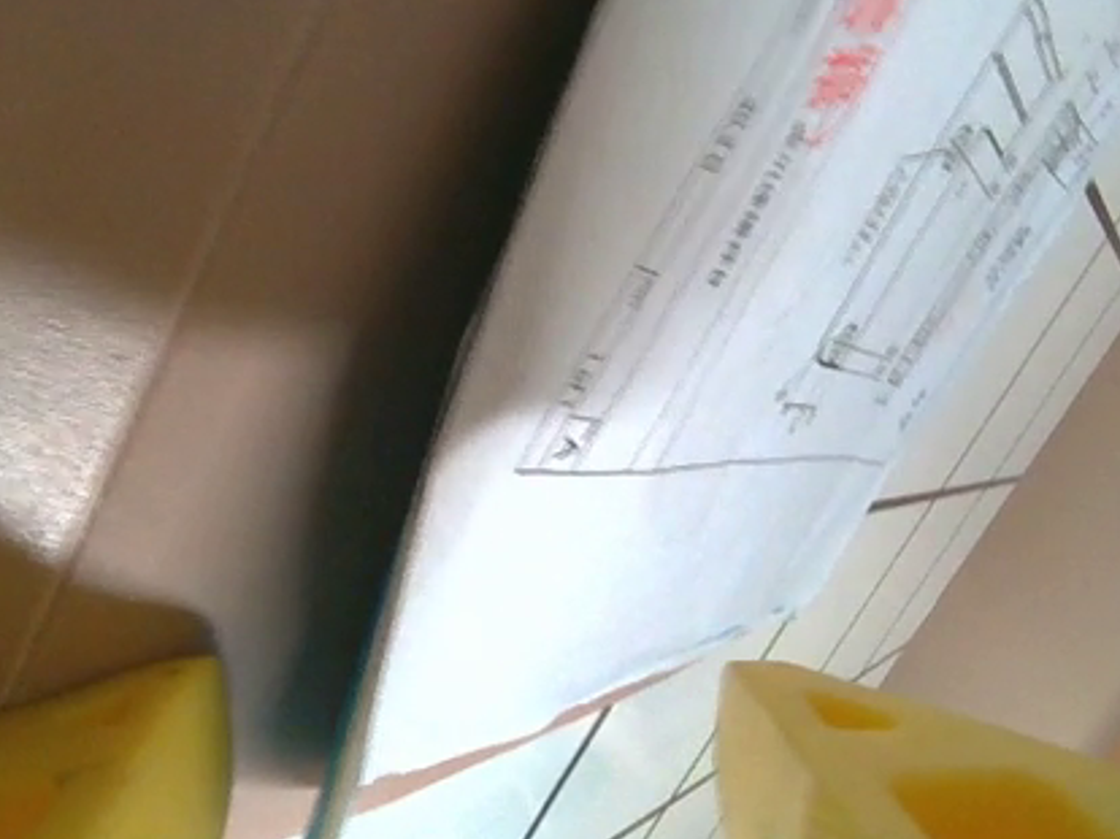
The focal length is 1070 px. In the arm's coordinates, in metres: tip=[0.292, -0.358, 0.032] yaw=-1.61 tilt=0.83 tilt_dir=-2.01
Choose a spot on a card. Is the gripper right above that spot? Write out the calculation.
Card: pixel (677, 261)
Going straight down, the gripper lands at: (326, 574)
Error right in the image ≈ 0.045 m
Error up in the image ≈ 0.016 m
Image right, in the arm's axes = (cos(yaw), sin(yaw)) = (cos(-1.61), sin(-1.61)) = (-0.039, -0.999)
Image up, in the arm's axes = (-sin(yaw), cos(yaw)) = (0.999, -0.039)
Move = error right × image right + error up × image up = 0.045 × (-0.039, -0.999) + 0.016 × (0.999, -0.039) = (0.014, -0.046) m
Target = tip + move = (0.292, -0.358) + (0.014, -0.046) = (0.306, -0.404) m
Distance to move = √(0.014² + (-0.046)²) = 0.048 m
Lined up (within 0.02 m)? 0.048 ≥ 0.02, so no
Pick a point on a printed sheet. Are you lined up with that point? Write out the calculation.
Printed sheet: pixel (812, 207)
Going straight down, the gripper lands at: (326, 574)
Error right in the image ≈ 0.076 m
Error up in the image ≈ 0.006 m
Image right, in the arm's axes = (cos(yaw), sin(yaw)) = (cos(-1.61), sin(-1.61)) = (-0.039, -0.999)
Image up, in the arm's axes = (-sin(yaw), cos(yaw)) = (0.999, -0.039)
Move = error right × image right + error up × image up = 0.076 × (-0.039, -0.999) + 0.006 × (0.999, -0.039) = (0.003, -0.076) m
Target = tip + move = (0.292, -0.358) + (0.003, -0.076) = (0.295, -0.434) m
Distance to move = √(0.003² + (-0.076)²) = 0.076 m
Lined up (within 0.02 m)? 0.076 ≥ 0.02, so no
